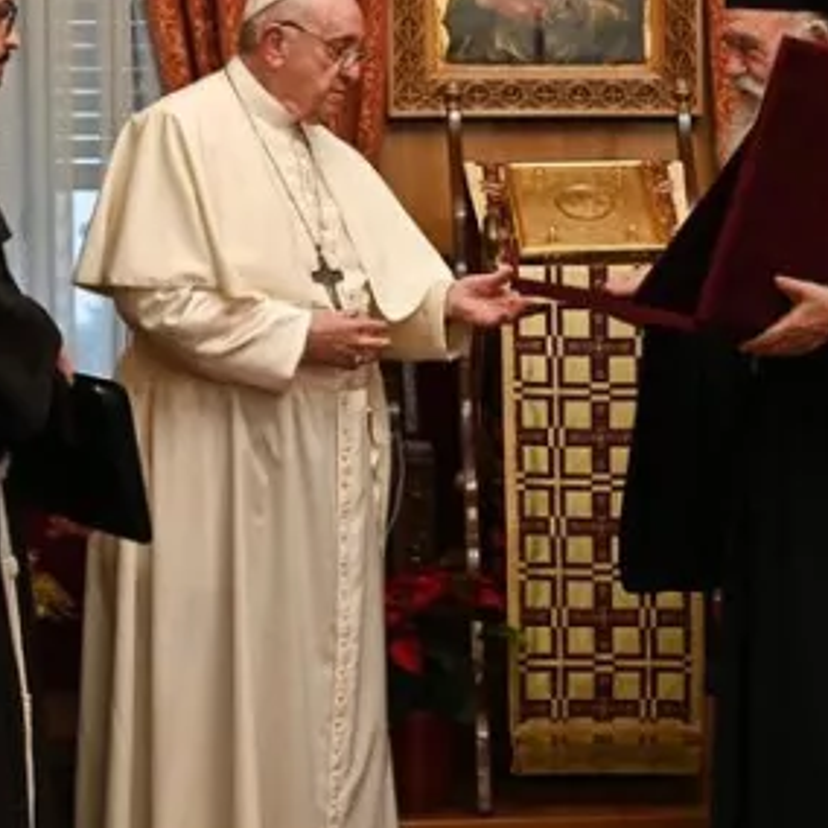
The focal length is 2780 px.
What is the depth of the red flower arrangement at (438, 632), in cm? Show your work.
Opposite edges: (448, 566), (448, 718)
Physical span: about 35.3 cm
Span in pixels = 718 - 566 = 152 px
Depth = focal length * physical span / span in pixels = 2780 * 35.3 / 152 = 645.6 cm
